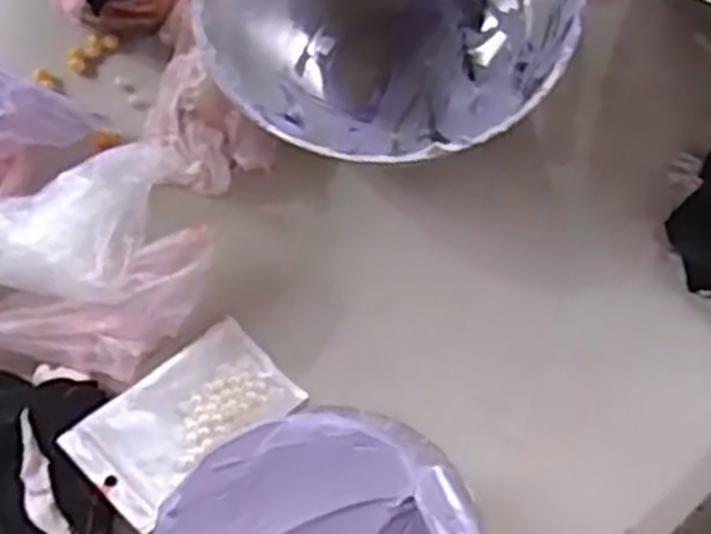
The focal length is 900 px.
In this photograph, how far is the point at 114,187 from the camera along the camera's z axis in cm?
58.9

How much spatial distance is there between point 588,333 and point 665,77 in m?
0.211

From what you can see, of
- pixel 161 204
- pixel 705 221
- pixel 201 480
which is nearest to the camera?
pixel 201 480

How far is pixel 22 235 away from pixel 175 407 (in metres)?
0.139

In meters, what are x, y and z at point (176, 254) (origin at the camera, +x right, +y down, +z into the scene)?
(-0.113, -0.007, 0.622)

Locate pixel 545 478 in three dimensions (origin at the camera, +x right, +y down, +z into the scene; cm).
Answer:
(12.3, 13.8, 56.5)

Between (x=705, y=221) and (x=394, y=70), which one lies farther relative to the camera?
(x=394, y=70)

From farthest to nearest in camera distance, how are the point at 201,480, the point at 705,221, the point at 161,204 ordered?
the point at 161,204 > the point at 705,221 > the point at 201,480

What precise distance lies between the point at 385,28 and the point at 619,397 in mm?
329

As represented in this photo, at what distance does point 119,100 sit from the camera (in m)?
0.704

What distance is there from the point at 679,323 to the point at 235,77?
0.338m

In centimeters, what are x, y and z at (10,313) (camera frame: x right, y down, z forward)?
(-22.0, 3.2, 63.9)

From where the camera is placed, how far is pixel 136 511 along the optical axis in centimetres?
56.9

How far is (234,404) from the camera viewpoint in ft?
1.973

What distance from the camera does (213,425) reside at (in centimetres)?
59.6

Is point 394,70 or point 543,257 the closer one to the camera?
point 543,257

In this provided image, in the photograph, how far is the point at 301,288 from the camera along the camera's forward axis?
63.6cm

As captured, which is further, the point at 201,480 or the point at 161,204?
the point at 161,204

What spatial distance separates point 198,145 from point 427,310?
19.0 centimetres

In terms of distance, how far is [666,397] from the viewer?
57.1 centimetres

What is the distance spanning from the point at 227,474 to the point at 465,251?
8.99 inches

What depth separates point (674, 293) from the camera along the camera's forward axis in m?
0.589

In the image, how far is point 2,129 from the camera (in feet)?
2.181
